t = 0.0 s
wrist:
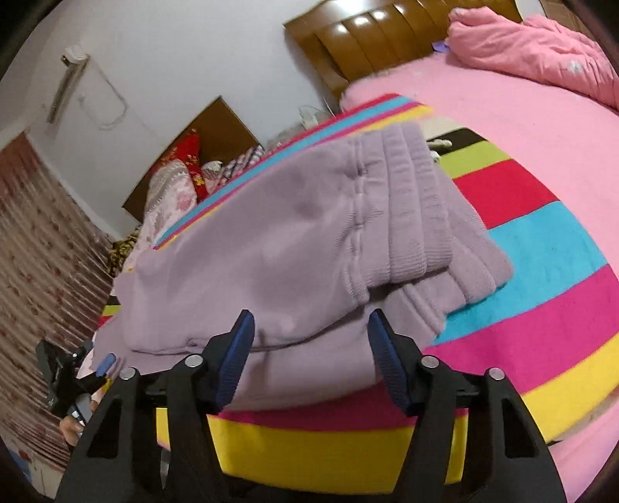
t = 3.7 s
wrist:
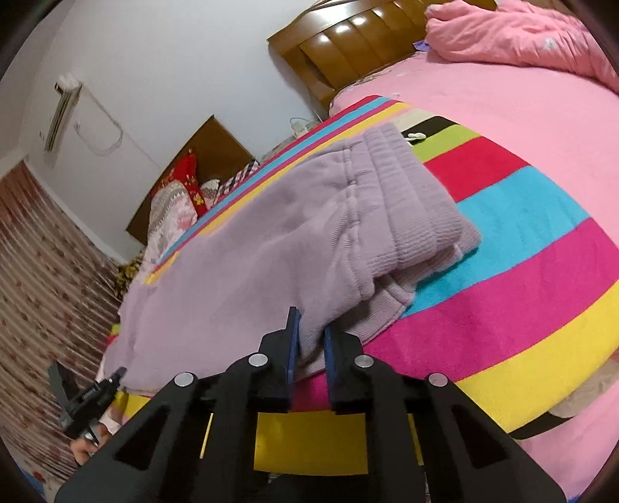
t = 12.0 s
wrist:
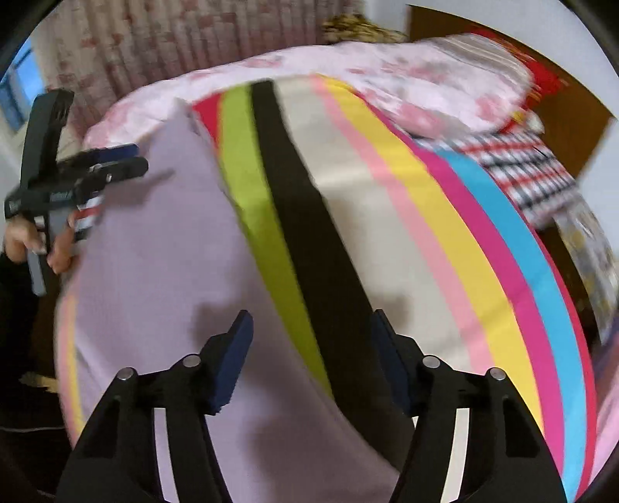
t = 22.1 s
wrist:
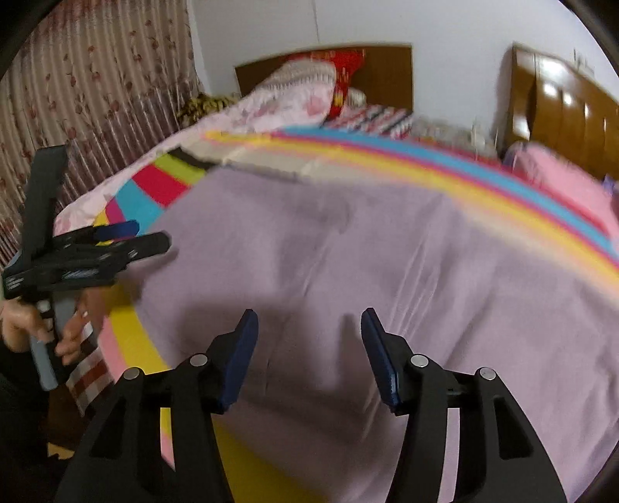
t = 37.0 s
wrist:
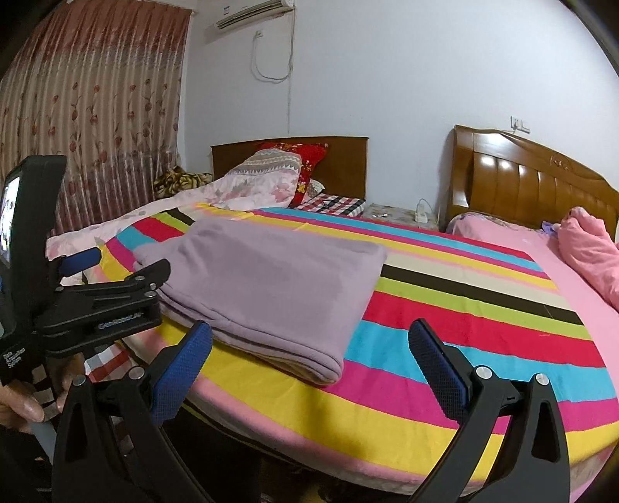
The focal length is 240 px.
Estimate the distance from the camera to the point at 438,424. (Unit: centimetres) 13.2cm
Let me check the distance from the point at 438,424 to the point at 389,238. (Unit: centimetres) 42.1cm
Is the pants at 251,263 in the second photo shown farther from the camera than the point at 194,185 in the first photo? no
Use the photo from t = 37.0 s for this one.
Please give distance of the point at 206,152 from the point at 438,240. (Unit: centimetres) 235.8cm
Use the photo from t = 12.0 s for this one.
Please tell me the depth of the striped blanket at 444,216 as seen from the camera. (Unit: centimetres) 21.1cm
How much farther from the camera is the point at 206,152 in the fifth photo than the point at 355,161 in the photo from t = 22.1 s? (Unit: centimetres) 175.2cm
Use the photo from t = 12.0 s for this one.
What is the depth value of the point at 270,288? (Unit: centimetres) 17.8cm
